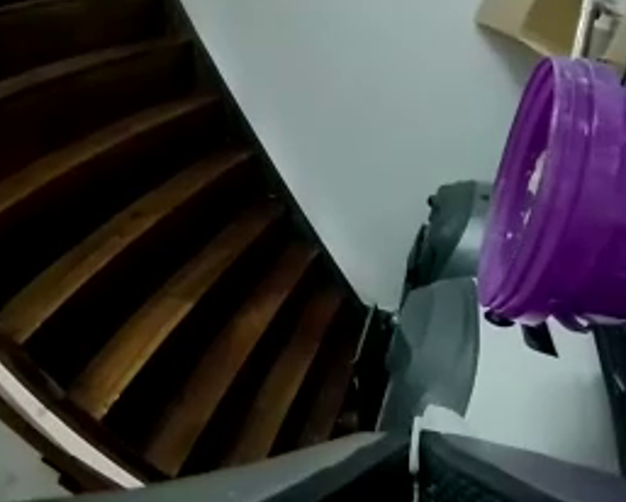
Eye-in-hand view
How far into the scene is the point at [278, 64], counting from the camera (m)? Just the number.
1.446
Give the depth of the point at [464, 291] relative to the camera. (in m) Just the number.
0.622
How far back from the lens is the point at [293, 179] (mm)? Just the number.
1704
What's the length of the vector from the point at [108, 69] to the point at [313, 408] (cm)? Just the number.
153.1
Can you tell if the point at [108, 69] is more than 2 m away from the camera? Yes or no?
no
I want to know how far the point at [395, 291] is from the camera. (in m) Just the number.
1.870
